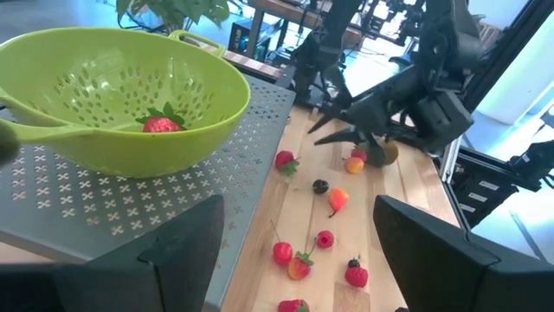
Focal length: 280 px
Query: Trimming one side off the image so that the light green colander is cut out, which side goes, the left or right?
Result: Left
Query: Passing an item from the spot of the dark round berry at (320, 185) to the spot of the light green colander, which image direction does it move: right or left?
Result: Left
